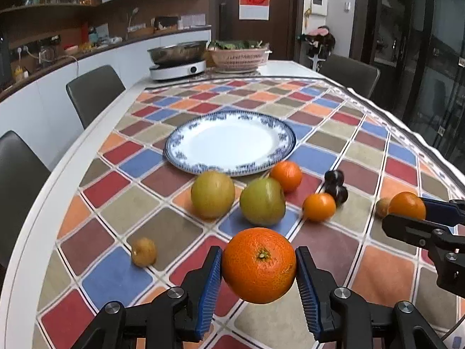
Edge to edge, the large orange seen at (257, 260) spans 3.7 cm.
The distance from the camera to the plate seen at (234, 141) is 36.1 cm.
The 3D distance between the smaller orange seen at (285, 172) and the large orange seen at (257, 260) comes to 17.2 cm.
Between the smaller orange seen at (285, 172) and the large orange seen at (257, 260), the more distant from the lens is the smaller orange.
